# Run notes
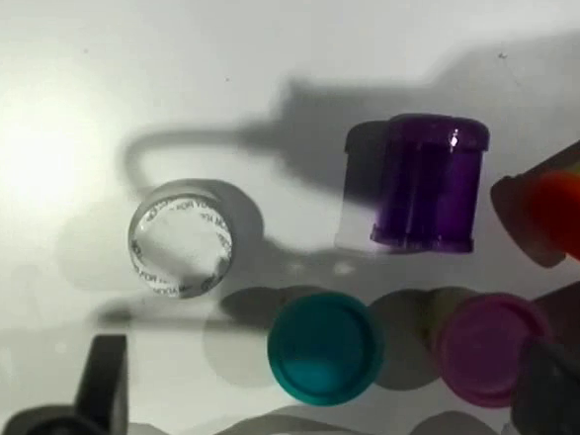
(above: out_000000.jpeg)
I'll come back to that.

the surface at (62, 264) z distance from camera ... 36 centimetres
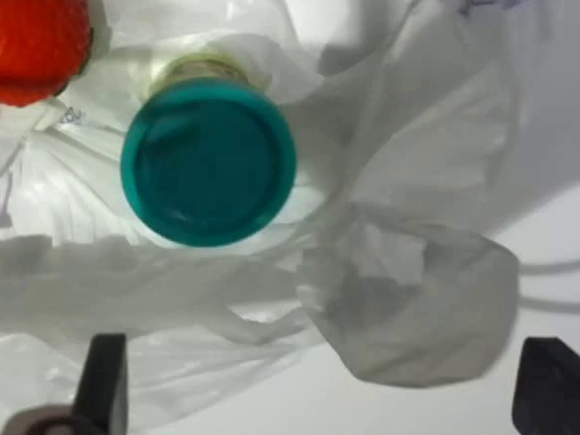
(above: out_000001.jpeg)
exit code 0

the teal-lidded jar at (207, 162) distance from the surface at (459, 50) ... 7 centimetres
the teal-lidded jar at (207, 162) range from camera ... 21 centimetres
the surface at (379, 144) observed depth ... 20 centimetres
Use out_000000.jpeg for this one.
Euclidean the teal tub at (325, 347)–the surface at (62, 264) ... 14 centimetres
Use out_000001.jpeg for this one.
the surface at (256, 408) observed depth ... 35 centimetres
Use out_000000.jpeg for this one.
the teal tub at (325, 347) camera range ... 32 centimetres
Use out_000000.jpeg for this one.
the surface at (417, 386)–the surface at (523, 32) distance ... 18 centimetres
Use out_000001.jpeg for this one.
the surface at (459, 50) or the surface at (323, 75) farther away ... the surface at (323, 75)
